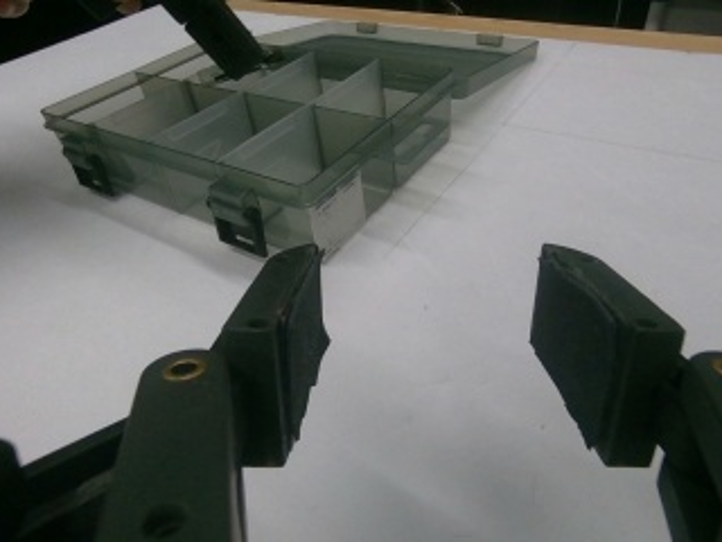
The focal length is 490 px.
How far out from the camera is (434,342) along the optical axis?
17.9cm

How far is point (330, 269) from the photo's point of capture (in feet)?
0.705

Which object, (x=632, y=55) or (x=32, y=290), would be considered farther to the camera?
(x=632, y=55)

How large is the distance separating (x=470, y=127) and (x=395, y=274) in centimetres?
13.5

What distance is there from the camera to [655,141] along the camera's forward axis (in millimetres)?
260

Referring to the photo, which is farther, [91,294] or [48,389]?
[91,294]

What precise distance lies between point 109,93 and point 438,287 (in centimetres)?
24.4

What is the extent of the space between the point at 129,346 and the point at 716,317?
22.2cm

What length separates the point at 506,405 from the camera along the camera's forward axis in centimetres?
15.6

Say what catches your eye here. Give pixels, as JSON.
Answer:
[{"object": "box", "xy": [251, 125]}]

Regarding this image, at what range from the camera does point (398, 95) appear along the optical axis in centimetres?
28.9

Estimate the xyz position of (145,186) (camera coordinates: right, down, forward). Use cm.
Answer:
(-11.3, -4.4, 26.4)

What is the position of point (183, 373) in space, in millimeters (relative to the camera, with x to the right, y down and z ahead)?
(-25, 15, 72)

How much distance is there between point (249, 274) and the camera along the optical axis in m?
0.219

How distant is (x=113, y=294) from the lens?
221mm

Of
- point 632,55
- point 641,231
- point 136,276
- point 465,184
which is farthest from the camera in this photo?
point 632,55

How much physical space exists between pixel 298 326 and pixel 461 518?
86mm

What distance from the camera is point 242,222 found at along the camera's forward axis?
21.0cm
